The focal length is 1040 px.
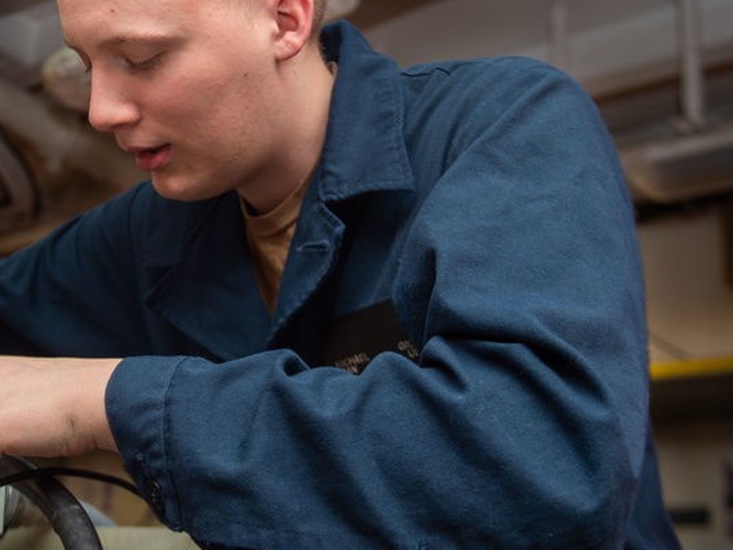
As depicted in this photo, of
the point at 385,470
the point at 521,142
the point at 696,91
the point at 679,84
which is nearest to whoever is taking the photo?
the point at 385,470

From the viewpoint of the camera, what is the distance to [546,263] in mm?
857

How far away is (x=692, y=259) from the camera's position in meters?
4.23

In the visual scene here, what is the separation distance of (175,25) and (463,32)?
291 centimetres

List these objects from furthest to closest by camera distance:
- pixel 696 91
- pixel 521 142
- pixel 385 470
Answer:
1. pixel 696 91
2. pixel 521 142
3. pixel 385 470

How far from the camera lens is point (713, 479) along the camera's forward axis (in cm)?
398

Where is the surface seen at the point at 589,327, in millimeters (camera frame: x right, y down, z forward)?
(173, 40, 824)

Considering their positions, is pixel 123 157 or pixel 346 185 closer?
pixel 346 185

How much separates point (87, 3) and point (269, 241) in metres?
0.42

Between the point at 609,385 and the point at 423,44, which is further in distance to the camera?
the point at 423,44

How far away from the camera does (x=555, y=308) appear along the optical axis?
2.69 feet

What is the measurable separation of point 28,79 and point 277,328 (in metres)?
2.81

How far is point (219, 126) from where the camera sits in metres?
1.12

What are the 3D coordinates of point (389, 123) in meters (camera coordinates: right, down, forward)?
(0.03, -0.17, 1.18)

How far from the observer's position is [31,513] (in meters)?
1.16

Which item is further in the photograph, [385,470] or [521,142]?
[521,142]

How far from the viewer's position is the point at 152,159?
1.15 meters

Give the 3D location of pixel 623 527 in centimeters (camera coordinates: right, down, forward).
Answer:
(19, 19, 81)

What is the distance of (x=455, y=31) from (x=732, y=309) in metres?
1.52

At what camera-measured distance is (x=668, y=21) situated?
143 inches

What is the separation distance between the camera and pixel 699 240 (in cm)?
424

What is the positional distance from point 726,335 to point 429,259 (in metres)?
3.44

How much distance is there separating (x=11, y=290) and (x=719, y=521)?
316 centimetres
